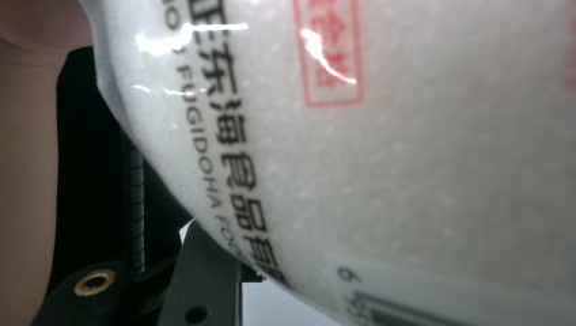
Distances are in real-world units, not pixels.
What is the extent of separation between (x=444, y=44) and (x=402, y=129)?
13mm

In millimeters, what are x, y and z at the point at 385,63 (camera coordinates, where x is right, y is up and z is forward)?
(14, 15, 43)

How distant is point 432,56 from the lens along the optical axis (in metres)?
0.04

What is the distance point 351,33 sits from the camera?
44mm

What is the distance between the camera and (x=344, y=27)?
45 mm

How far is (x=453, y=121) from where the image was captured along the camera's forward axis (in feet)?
0.14

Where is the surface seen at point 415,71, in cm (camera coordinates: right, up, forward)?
(1.8, 1.3, 4.2)

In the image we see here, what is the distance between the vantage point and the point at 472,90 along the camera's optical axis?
0.131 feet

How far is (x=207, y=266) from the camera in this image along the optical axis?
7.7 cm

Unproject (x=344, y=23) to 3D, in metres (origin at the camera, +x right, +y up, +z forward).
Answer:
(0.009, 0.021, 0.044)

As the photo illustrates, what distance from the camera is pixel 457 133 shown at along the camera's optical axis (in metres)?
0.04

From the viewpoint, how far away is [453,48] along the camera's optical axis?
0.04m

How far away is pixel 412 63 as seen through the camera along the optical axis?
42 mm
